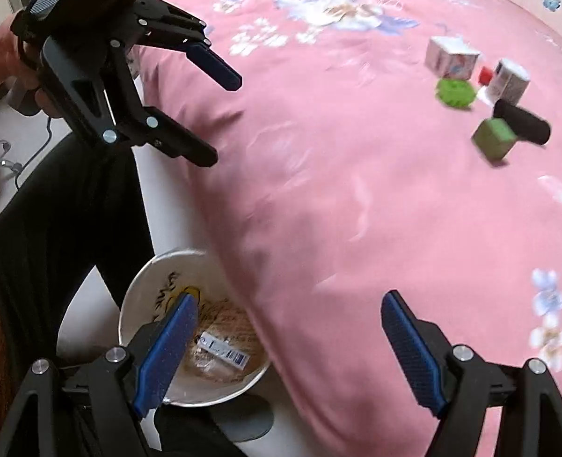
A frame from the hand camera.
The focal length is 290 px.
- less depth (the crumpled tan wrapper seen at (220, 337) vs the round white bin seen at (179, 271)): round white bin
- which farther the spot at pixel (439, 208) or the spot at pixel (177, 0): spot at pixel (177, 0)
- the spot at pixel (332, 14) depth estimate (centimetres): 34.0
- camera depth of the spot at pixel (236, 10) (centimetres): 36.1
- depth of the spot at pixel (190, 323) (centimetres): 10.8
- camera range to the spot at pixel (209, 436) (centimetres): 34.4
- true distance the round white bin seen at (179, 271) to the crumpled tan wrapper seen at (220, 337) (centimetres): 21.5
